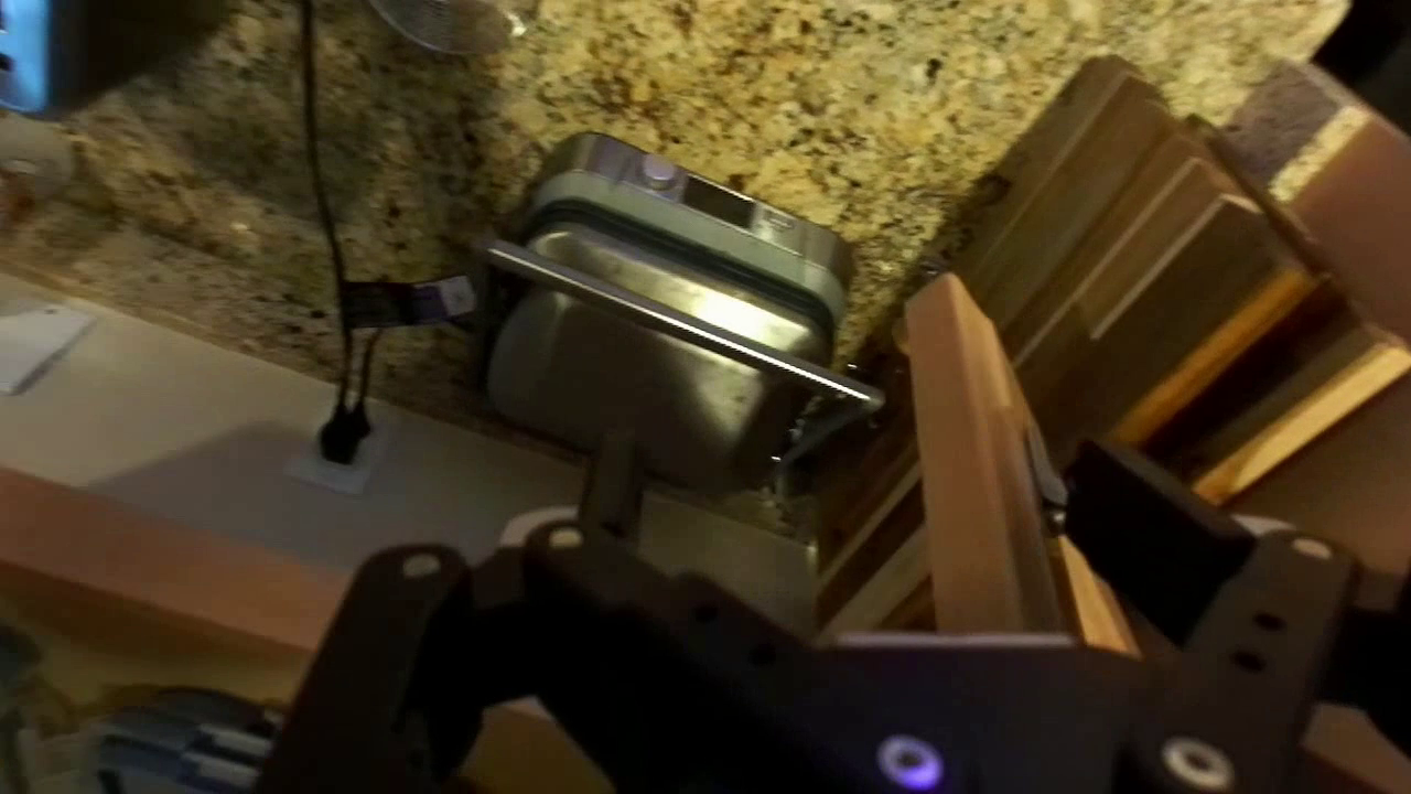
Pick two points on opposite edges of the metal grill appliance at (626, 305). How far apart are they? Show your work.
Real size ~ 31.8 cm
Opposite edges: (489, 249), (877, 407)
Apparent size = sqrt((877 - 489)**2 + (407 - 249)**2) = 419 px
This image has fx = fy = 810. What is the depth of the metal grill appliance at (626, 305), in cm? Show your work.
Depth = focal length * real size / apparent size = 810 * 31.8 / 419 = 61.5 cm
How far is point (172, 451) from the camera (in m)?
0.72
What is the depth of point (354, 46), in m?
0.70
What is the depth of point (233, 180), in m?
0.81
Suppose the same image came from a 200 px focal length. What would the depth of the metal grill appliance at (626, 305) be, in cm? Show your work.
Depth = focal length * real size / apparent size = 200 * 31.8 / 419 = 15.2 cm
